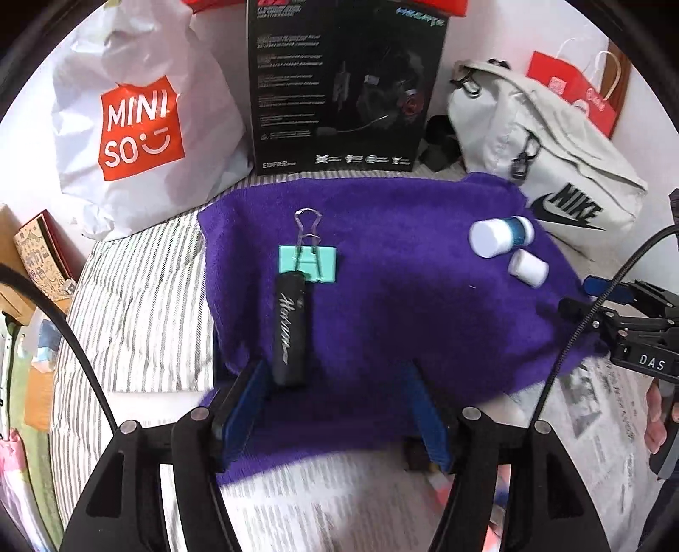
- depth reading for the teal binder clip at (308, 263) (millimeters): 192
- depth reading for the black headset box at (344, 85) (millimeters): 211
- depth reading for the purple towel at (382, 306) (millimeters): 190
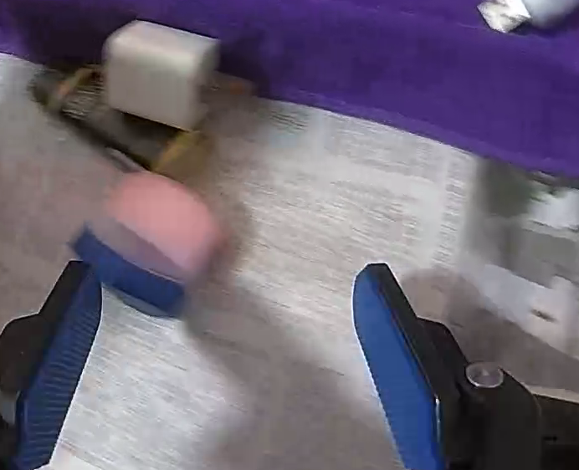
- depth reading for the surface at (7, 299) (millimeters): 151
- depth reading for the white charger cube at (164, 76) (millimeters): 145
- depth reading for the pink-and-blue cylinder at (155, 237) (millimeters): 136
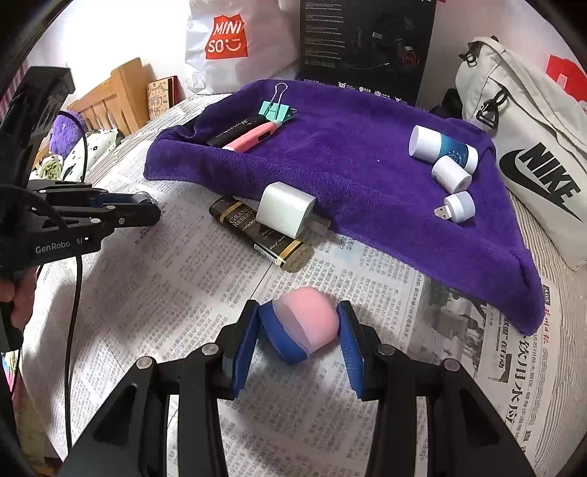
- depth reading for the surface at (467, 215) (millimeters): 140
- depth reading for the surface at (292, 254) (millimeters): 137
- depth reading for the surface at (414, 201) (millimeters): 168
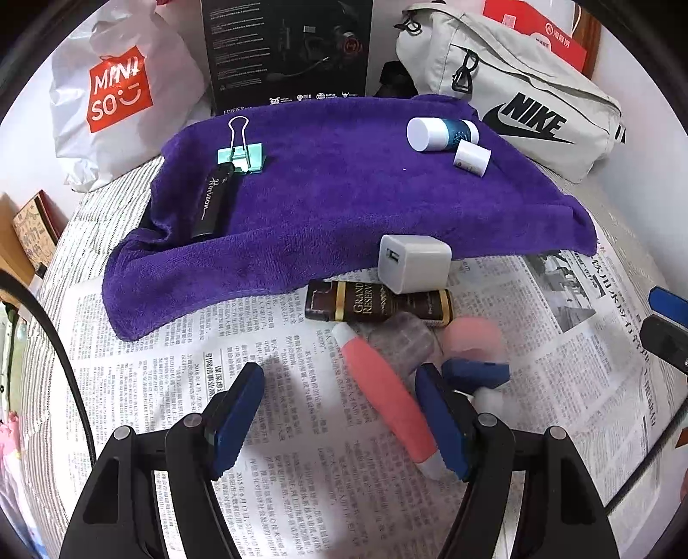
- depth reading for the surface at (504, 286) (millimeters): 152
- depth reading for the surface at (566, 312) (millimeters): 142
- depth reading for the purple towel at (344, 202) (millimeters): 178
